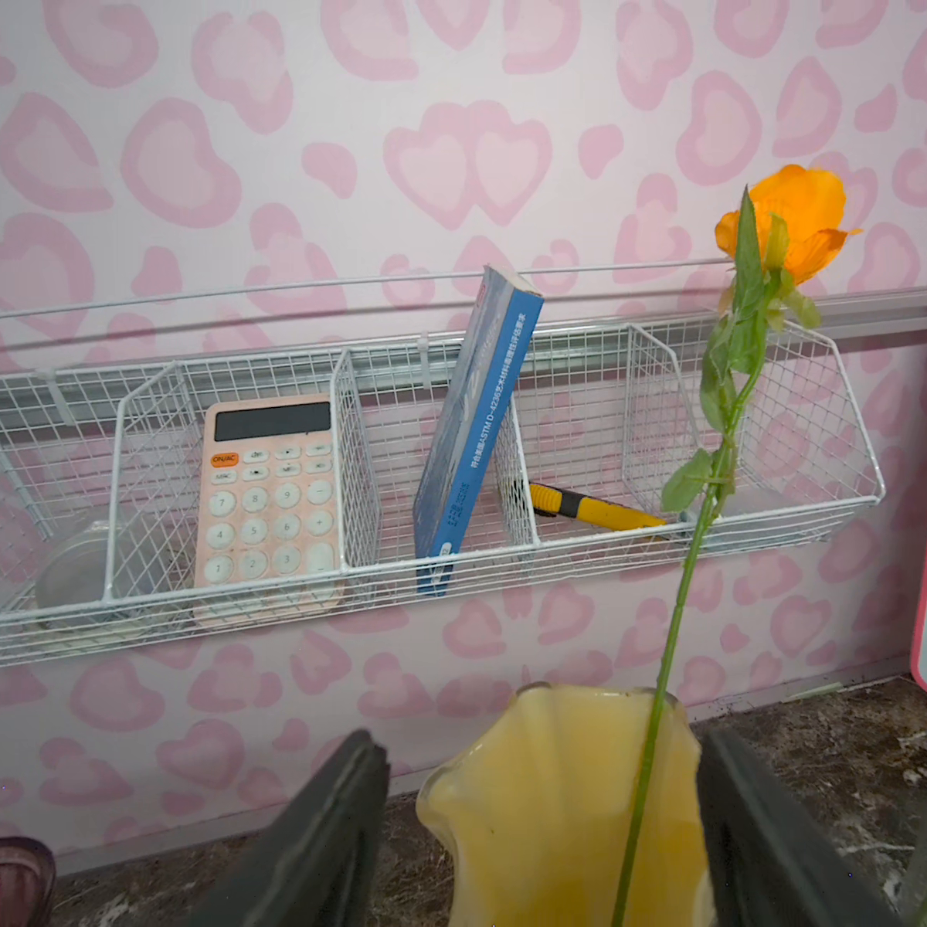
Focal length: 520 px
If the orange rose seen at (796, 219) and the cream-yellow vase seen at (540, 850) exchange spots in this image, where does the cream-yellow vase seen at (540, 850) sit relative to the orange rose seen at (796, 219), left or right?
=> right
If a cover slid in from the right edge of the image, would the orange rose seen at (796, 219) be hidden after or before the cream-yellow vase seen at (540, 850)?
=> before
